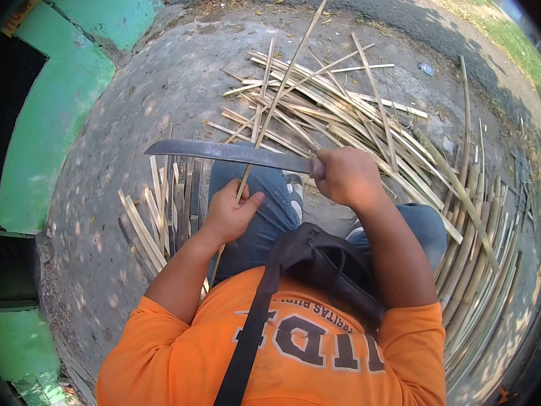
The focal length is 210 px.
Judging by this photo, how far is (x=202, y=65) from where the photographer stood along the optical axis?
3.229 ft

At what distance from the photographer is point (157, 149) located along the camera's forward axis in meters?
0.30

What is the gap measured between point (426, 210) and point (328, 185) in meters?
0.24

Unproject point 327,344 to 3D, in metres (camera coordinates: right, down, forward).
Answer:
(0.077, 0.188, 0.222)

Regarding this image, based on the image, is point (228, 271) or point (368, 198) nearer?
point (368, 198)

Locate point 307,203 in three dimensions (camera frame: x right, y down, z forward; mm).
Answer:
(138, 0, 782)

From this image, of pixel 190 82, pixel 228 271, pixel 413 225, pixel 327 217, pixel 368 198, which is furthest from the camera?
pixel 190 82

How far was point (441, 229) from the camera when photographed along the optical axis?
31.4 centimetres

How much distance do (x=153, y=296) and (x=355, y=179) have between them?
0.38m

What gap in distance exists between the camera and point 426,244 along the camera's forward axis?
31.1 centimetres

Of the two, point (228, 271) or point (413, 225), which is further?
point (228, 271)

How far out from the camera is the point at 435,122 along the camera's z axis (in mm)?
750

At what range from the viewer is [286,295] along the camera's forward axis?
28.7cm

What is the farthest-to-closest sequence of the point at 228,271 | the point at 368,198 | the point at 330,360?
the point at 228,271
the point at 368,198
the point at 330,360

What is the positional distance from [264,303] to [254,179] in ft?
0.80

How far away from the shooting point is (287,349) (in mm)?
201

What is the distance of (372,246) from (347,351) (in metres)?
0.16

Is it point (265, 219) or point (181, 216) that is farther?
point (181, 216)

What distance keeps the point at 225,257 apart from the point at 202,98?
0.85 metres

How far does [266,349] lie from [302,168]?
26.4 cm

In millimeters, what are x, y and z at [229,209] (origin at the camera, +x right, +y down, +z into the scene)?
(-66, 10, 332)

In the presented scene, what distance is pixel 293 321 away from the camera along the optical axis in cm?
26.1

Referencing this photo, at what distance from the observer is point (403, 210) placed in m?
0.36
